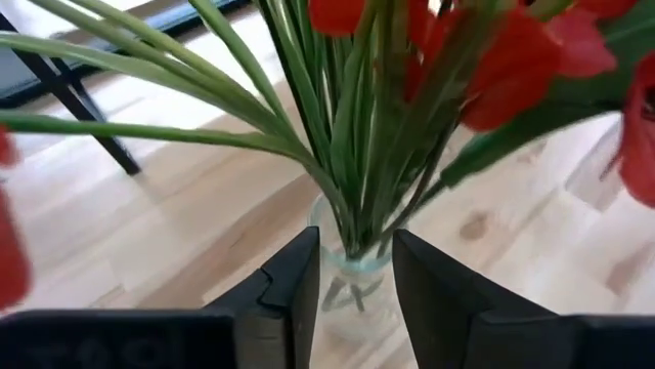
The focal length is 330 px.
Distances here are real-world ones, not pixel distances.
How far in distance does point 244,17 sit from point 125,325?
55.7cm

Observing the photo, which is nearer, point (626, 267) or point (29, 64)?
point (29, 64)

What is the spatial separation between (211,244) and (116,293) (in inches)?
3.36

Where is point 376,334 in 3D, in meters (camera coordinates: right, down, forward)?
(0.036, 0.114, 0.257)

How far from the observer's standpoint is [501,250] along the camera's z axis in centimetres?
29.1

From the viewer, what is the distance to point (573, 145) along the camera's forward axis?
35.5cm

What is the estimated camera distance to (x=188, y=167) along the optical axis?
351mm

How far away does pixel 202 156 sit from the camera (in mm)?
359

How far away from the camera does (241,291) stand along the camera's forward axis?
2.55 inches

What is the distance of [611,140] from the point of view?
0.36 m

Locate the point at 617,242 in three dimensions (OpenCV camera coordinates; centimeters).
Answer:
(25.7, 4.9, 29.3)

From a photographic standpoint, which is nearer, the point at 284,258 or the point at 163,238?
the point at 284,258

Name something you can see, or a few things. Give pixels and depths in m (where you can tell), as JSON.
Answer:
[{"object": "light wooden tabletop", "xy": [163, 226], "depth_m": 0.313}, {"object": "thin black metal leg", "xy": [71, 97], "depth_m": 0.263}, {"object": "vase", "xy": [352, 269]}]

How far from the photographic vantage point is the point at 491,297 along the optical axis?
0.06 metres

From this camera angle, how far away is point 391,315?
0.867 ft

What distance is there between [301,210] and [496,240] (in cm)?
18.1

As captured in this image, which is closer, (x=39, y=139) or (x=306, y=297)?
(x=306, y=297)

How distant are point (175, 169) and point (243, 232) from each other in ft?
0.36
